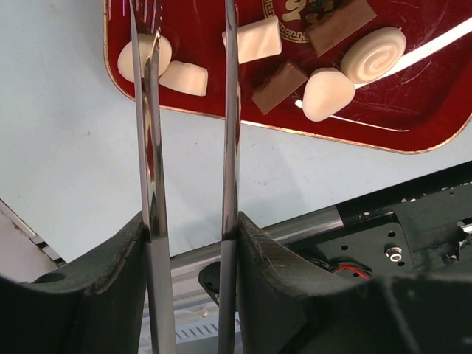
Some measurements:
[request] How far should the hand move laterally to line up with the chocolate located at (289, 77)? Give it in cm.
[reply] right by 6.1
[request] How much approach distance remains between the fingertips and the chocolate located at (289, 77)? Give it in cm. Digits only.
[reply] 9.4
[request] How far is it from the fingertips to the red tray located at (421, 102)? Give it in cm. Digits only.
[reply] 18.7
